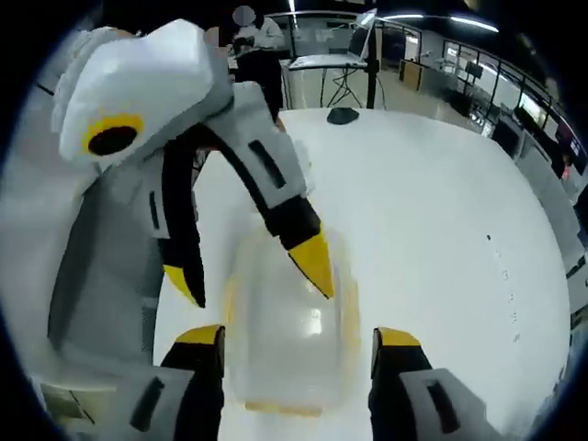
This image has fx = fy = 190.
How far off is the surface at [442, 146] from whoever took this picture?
38.6 cm

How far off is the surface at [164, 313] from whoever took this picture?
22.3 cm

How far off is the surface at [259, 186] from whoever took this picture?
8.6 cm

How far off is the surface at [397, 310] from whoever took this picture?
20.5 cm

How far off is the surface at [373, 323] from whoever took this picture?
20.1 cm

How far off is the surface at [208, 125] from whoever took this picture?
7.3 cm

